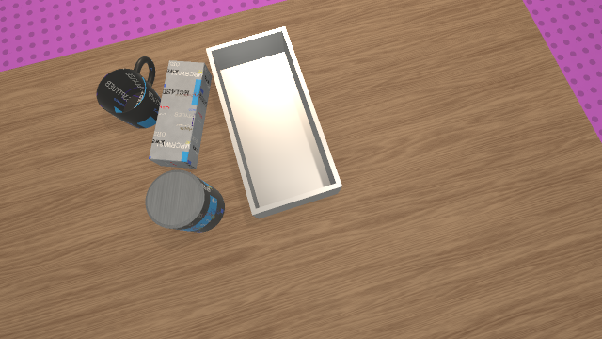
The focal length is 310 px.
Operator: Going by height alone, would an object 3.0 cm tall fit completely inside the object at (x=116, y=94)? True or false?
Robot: true
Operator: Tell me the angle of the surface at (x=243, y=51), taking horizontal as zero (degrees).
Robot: 90 degrees
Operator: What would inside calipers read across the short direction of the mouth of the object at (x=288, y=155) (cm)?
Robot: 11.7 cm
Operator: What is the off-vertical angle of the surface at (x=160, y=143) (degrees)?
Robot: 90 degrees
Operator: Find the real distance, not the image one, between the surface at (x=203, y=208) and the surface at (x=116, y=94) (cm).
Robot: 27.3 cm
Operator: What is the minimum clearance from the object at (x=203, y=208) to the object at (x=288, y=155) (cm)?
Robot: 4.4 cm
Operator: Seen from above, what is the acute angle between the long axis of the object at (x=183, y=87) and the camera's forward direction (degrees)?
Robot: 8 degrees
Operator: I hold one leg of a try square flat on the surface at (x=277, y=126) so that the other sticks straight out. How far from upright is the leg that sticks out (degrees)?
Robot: 0 degrees
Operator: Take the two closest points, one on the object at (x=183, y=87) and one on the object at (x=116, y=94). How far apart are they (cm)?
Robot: 1.1 cm
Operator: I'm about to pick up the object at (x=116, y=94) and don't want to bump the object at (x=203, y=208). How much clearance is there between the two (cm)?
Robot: 12.9 cm
